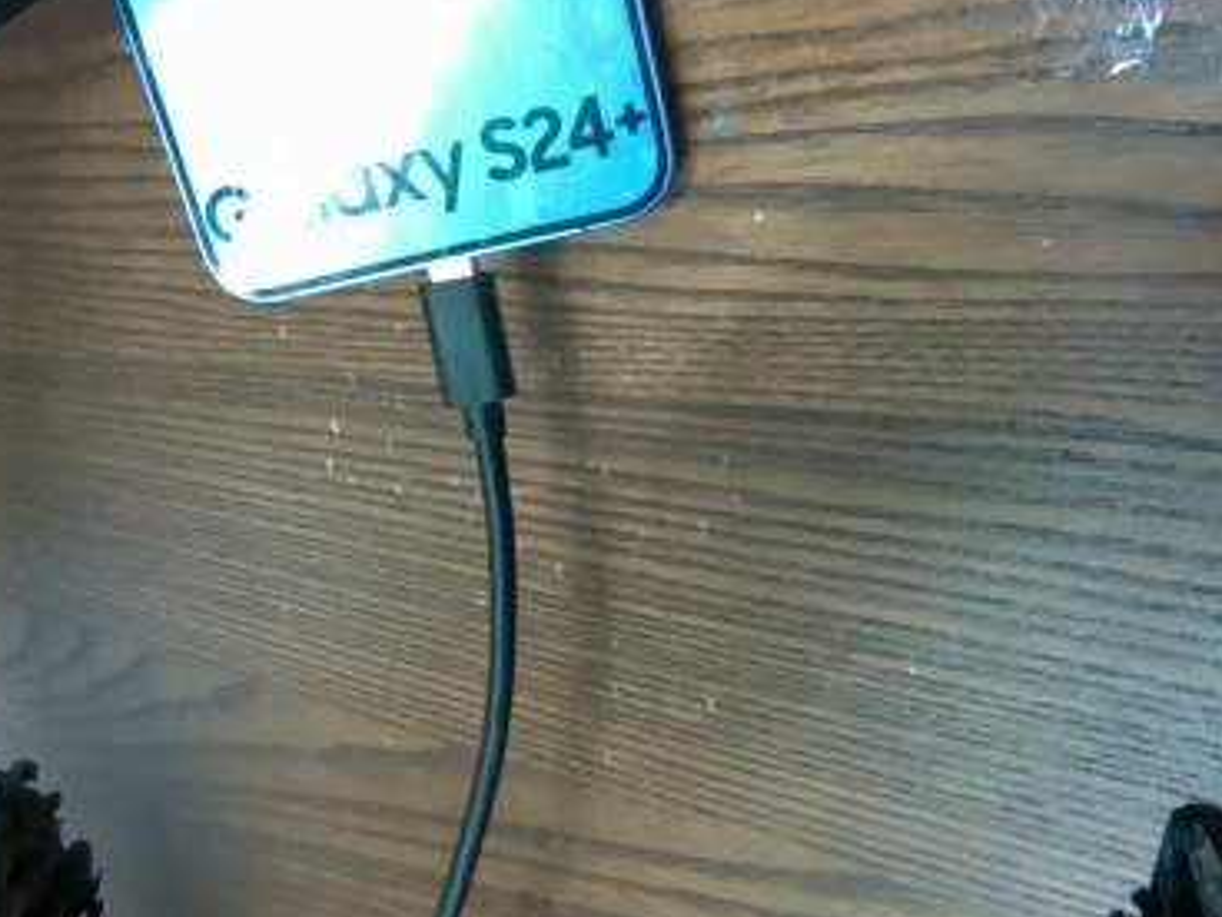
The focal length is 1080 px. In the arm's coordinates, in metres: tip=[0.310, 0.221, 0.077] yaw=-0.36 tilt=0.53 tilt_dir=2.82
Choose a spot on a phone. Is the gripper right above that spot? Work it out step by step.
Phone: pixel (390, 34)
Where the gripper would land: (929, 485)
Gap right in the image ≈ -0.086 m
Gap up in the image ≈ 0.061 m
Image right, in the arm's axes = (cos(yaw), sin(yaw)) = (cos(-0.36), sin(-0.36)) = (0.936, -0.352)
Image up, in the arm's axes = (-sin(yaw), cos(yaw)) = (0.352, 0.936)
Move = gap right × image right + gap up × image up = -0.086 × (0.936, -0.352) + 0.061 × (0.352, 0.936) = (-0.059, 0.087) m
Target = tip + move = (0.310, 0.221) + (-0.059, 0.087) = (0.251, 0.308) m
Length of the move = √((-0.059)² + 0.087²) = 0.105 m
Lined up (within 0.02 m)? 0.105 ≥ 0.02, so no
